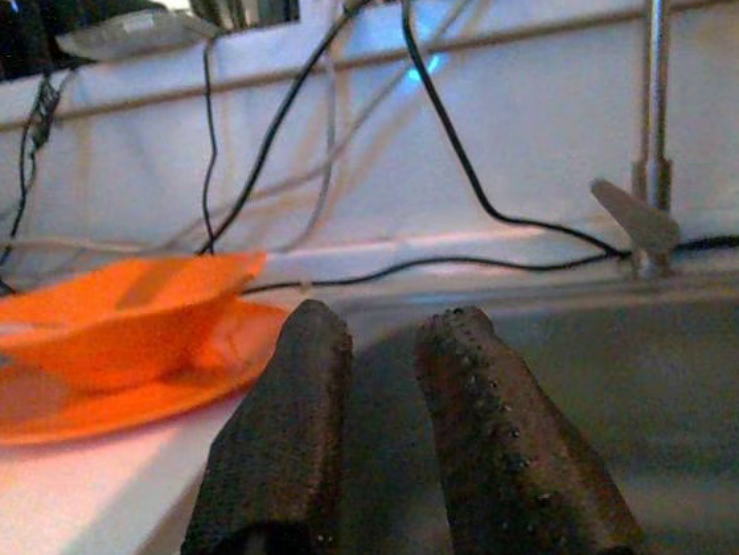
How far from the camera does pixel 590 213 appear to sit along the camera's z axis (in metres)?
0.476

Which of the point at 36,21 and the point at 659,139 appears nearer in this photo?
the point at 659,139

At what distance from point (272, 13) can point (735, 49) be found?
401 millimetres

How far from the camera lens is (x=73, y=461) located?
0.857 feet

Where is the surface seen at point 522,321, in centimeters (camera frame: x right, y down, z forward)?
(11.8, 3.4, 41.1)

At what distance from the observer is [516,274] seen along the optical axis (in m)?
0.478

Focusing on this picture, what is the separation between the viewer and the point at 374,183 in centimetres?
49.7

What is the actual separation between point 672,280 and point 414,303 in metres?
0.200

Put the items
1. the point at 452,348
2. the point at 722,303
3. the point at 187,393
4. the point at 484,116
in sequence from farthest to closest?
the point at 484,116, the point at 722,303, the point at 187,393, the point at 452,348

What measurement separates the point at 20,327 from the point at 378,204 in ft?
1.024

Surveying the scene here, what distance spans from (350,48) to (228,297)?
253mm

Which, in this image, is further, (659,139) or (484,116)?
(484,116)

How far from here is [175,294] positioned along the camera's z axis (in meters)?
0.425

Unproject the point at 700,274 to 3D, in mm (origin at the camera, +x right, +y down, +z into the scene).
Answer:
(258, -3, 420)

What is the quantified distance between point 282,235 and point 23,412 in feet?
0.920

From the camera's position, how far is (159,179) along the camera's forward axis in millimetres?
533

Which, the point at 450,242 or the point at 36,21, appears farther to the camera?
the point at 36,21

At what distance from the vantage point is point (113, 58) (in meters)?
0.485

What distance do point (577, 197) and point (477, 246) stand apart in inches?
3.74

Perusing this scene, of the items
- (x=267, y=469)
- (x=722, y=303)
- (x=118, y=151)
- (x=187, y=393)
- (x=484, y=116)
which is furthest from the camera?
(x=118, y=151)

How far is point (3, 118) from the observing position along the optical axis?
53.8 centimetres

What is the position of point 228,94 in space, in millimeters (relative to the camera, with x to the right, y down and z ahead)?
(-134, -173, 497)

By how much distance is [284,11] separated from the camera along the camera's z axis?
51.5cm
